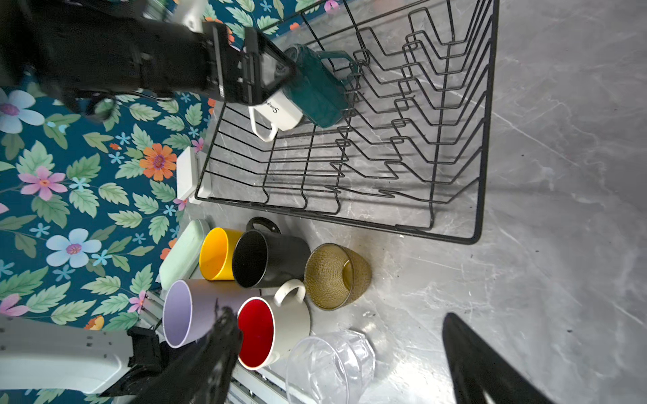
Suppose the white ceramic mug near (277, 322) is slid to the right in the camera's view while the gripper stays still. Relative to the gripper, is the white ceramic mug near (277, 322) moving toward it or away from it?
Toward it.

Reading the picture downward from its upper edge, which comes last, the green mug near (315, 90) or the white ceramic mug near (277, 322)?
The white ceramic mug.

